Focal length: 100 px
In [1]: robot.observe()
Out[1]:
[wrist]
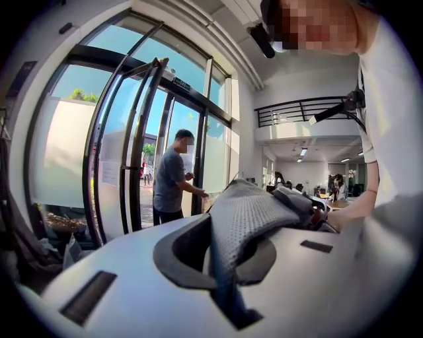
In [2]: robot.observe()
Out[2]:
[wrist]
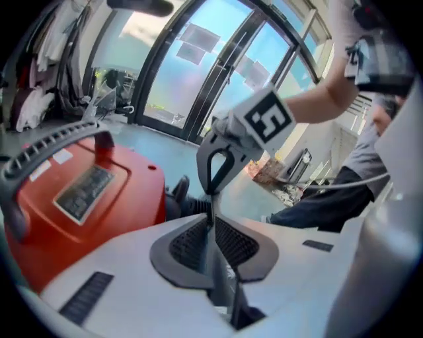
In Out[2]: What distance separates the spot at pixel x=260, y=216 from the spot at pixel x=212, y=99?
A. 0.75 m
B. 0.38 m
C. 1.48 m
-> C.
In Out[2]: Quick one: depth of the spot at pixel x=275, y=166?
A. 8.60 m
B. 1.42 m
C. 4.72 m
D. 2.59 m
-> B.
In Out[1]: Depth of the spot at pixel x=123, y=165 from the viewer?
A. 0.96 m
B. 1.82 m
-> A.
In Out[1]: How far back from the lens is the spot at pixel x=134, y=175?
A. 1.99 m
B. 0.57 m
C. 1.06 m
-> C.
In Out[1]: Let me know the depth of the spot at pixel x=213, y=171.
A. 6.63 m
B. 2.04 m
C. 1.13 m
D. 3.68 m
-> B.
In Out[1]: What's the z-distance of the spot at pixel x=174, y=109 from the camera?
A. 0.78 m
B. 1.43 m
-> B.
